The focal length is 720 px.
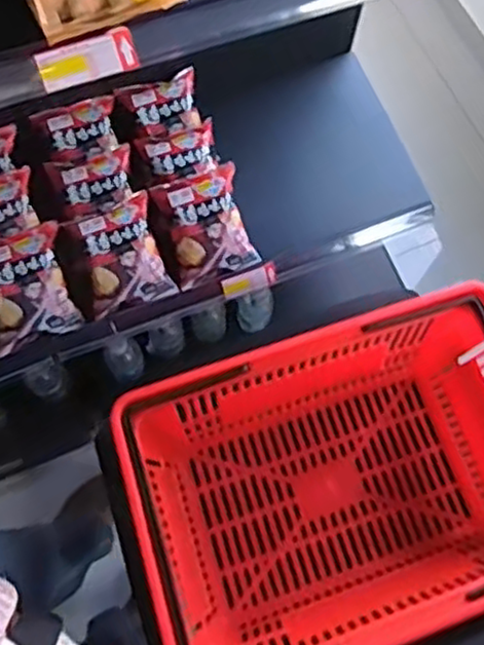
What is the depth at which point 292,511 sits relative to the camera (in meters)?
1.040

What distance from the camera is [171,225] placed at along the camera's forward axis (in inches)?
44.32

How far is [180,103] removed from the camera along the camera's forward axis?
1154mm

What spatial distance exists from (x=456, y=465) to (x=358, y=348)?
0.263 meters

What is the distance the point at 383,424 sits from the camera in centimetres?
106.4

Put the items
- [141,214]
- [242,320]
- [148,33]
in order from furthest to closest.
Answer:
[242,320], [141,214], [148,33]

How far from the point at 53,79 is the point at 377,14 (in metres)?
1.107

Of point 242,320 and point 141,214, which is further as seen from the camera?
point 242,320

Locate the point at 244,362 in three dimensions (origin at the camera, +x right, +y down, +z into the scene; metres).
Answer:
(0.003, 0.042, 0.844)

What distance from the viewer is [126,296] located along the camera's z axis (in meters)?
1.134

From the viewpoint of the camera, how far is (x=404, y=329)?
0.905 m

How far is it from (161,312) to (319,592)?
1.532 ft

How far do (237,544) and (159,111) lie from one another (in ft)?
2.183

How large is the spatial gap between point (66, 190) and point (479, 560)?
2.517ft

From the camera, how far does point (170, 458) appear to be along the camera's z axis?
38.82 inches

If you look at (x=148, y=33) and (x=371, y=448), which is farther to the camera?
(x=371, y=448)

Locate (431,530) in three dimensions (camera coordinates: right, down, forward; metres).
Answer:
(0.257, 0.276, 1.025)

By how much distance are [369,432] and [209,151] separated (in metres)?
0.503

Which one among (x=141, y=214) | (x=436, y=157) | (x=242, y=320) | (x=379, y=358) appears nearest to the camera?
(x=379, y=358)

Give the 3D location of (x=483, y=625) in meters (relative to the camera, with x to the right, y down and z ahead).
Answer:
(0.244, 0.300, 0.777)

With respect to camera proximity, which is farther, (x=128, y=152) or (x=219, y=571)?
(x=128, y=152)

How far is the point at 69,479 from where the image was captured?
1457 mm

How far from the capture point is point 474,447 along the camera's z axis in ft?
3.414
